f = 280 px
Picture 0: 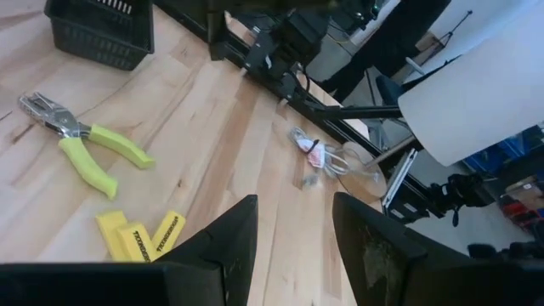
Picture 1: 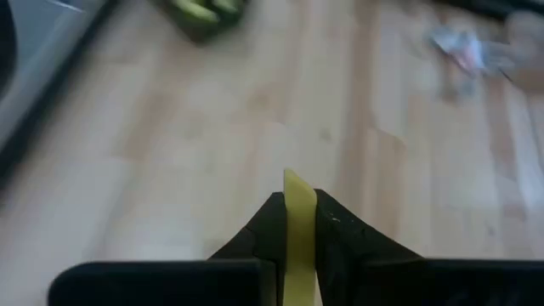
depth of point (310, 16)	420 mm
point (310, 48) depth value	395 mm
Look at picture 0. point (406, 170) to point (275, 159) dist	352 mm
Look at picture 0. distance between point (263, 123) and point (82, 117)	287 mm
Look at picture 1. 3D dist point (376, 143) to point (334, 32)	186 mm
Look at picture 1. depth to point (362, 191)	322 mm
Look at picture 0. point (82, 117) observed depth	307 mm
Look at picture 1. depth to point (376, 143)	352 mm
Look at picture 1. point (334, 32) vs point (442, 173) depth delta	64 mm
